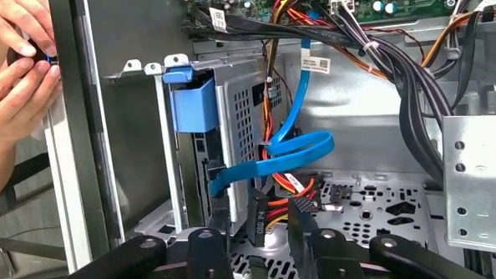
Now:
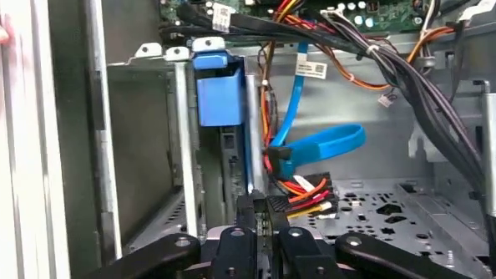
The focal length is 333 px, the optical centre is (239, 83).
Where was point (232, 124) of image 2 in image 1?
[201, 132]
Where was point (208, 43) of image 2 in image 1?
[175, 59]
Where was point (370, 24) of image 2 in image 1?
[390, 10]
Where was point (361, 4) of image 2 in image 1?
out of view
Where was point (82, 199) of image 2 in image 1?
[90, 185]
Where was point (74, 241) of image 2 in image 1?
[89, 216]
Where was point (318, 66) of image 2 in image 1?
[322, 61]
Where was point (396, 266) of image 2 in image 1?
on the gripper
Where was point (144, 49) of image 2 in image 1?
[129, 65]
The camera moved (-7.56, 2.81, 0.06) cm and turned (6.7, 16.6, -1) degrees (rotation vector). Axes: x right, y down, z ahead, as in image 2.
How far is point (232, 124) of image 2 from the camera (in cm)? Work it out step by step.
In image 1: (201, 132)
Lens distortion: small
Without the rotation = (201, 132) rotated by (-6.7, -16.6, 1) degrees = (93, 177)
Parallax in x = 93 - 232 = -139 px
Pixels from centre = 93 - 239 = -146 px
Depth = (focal length × move right - pixels from centre × move ahead) / parallax = (333 × (-7.56) - (-146) × 0.06) / (-139) = (-2517.48 - (-8.76)) / (-139) = -2508.72 / (-139) = 18.0 cm
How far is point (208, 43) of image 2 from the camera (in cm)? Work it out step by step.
In image 1: (175, 59)
Lens distortion: small
Without the rotation = (175, 59) rotated by (-6.7, -16.6, 1) degrees = (66, 96)
Parallax in x = 66 - 208 = -142 px
Pixels from centre = 66 - 239 = -173 px
Depth = (focal length × move right - pixels from centre × move ahead) / parallax = (333 × (-7.56) - (-173) × 0.06) / (-142) = (-2517.48 - (-10.38)) / (-142) = -2507.1 / (-142) = 17.7 cm
